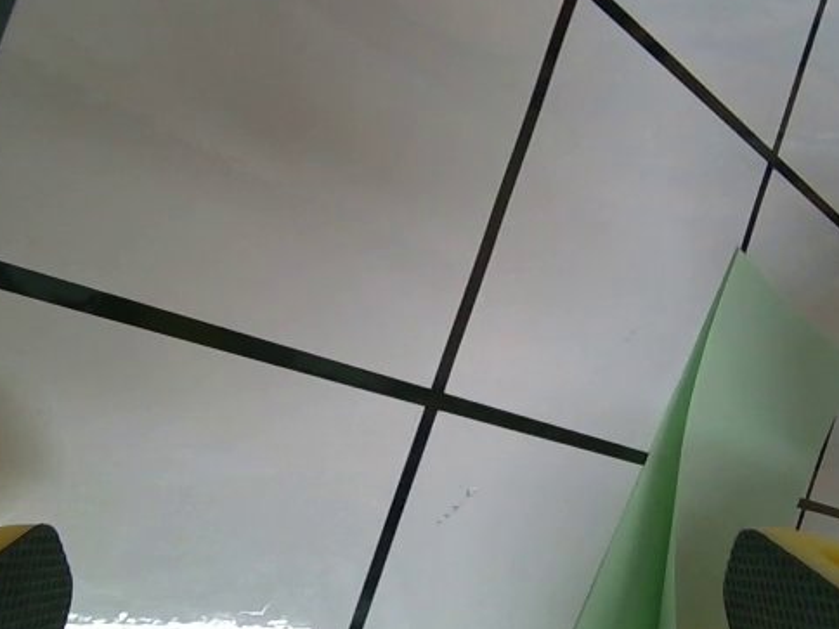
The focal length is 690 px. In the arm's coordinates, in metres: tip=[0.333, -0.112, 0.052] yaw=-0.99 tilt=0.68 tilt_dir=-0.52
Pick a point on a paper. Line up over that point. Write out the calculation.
Paper: pixel (761, 387)
Going straight down, the gripper lands at: (261, 458)
Offset right in the picture ≈ 0.181 m
Offset up in the picture ≈ -0.016 m (as if seen from straight overhead; perspective puts the point's pixel above the landing spot)
Picture right, in the arm's axes = (cos(yaw), sin(yaw)) = (cos(-0.99), sin(-0.99)) = (0.549, -0.836)
Picture up, in the arm's axes = (-sin(yaw), cos(yaw)) = (0.836, 0.549)
Move = offset right × picture right + offset up × picture up = 0.181 × (0.549, -0.836) + (-0.016) × (0.836, 0.549) = (0.086, -0.160) m
New position = tip + move = (0.333, -0.112) + (0.086, -0.160) = (0.419, -0.272) m
Distance to move = √(0.086² + (-0.160)²) = 0.182 m
Lined up to begin with (within 0.02 m)? 0.182 ≥ 0.02, so no
